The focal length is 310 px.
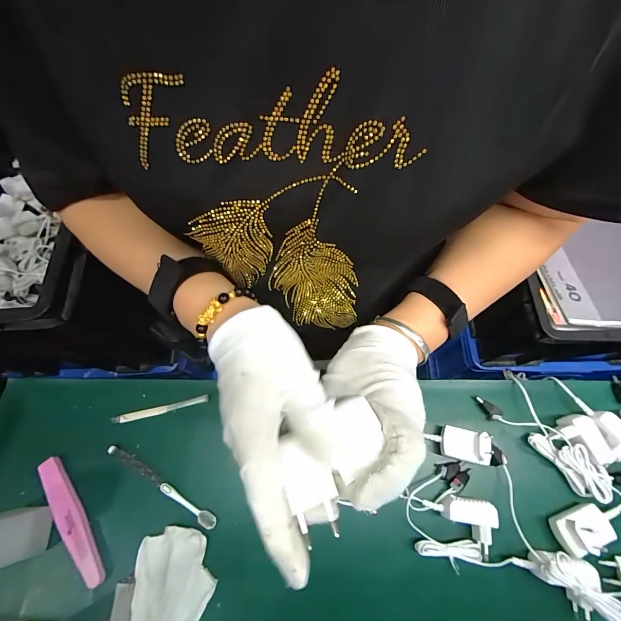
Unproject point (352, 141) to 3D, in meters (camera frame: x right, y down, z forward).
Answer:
(0.020, -0.080, 0.148)

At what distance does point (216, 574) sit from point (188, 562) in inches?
1.54

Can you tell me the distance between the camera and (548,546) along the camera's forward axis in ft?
1.24

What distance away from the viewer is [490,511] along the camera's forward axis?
384 mm

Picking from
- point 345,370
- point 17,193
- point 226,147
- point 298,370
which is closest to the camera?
point 226,147

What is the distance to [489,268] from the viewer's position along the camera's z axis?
279 mm

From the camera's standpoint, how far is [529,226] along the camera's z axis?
0.27m

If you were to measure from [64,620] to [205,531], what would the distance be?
0.19 metres

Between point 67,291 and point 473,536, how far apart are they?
1.975ft

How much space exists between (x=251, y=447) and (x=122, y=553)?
0.39 m

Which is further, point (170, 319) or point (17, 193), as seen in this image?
point (17, 193)

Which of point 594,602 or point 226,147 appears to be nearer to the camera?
point 226,147

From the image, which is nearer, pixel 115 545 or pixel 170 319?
pixel 170 319

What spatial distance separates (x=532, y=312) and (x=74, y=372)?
2.933 feet

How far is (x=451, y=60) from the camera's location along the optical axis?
0.654 ft

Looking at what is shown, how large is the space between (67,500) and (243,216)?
0.49 m

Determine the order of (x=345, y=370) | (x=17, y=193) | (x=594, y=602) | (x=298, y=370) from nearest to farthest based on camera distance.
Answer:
(x=298, y=370)
(x=345, y=370)
(x=594, y=602)
(x=17, y=193)

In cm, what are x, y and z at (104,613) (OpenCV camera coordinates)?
(-25.1, 36.9, 37.9)

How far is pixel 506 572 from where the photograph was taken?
0.40m

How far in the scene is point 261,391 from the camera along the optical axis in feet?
0.60

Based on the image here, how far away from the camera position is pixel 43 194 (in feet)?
0.87

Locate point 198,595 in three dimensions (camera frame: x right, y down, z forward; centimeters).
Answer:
(-13.7, 34.8, 38.1)

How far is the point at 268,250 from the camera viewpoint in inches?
8.67
